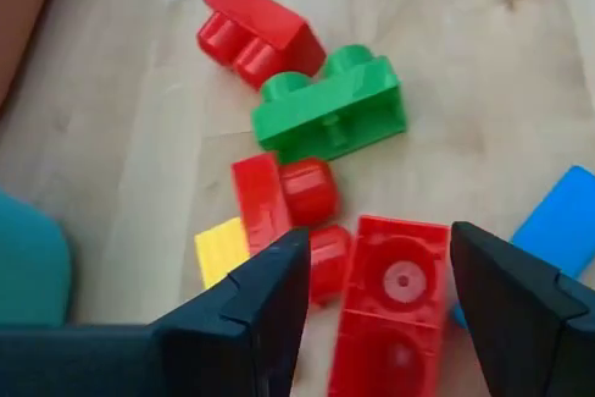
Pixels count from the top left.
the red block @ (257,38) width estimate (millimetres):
37
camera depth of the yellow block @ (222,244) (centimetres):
16.9
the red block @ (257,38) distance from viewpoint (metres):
0.188
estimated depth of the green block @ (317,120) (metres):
0.164
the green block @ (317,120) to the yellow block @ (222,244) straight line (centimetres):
6.7
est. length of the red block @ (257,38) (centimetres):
6.5
